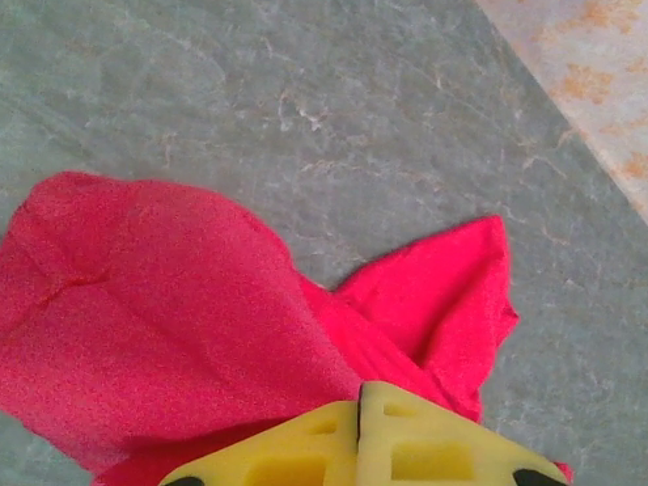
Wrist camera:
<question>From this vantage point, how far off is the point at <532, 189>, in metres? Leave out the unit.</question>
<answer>0.508</answer>
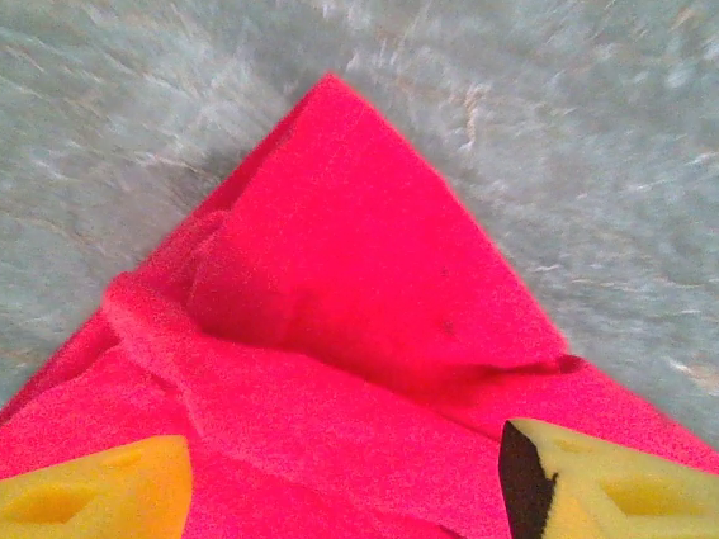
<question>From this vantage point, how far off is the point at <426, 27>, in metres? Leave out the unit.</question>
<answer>0.163</answer>
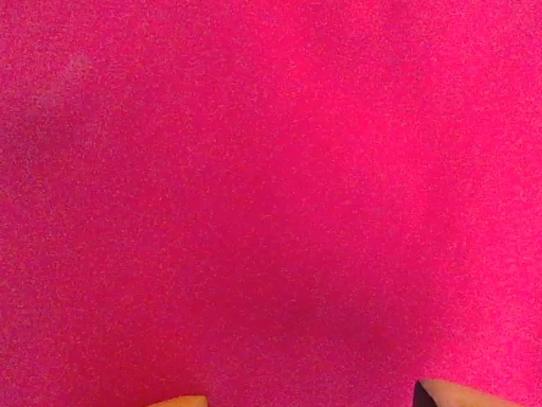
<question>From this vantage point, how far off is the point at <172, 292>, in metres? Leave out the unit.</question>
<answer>0.096</answer>
